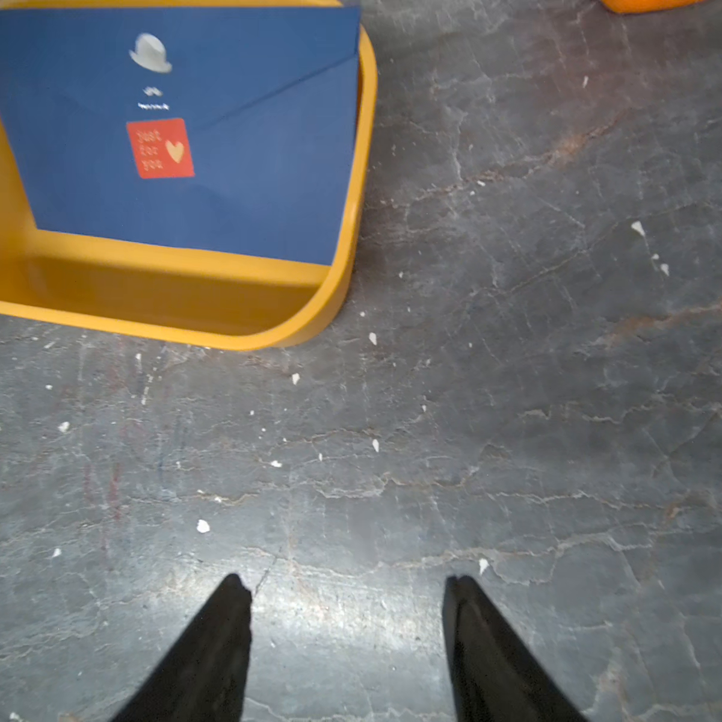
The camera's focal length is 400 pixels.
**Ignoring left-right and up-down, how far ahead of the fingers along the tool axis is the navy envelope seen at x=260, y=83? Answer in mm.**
around 156 millimeters

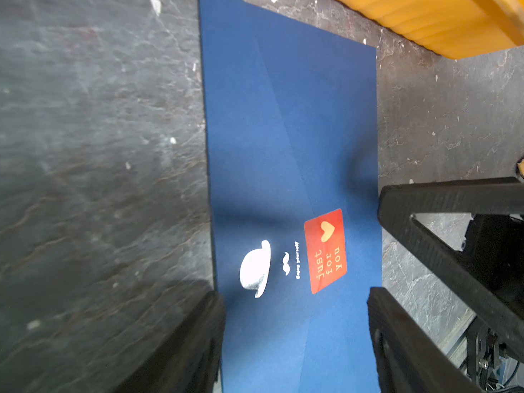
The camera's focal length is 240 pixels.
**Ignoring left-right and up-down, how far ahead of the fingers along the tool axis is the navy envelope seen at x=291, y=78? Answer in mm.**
around 60 millimeters

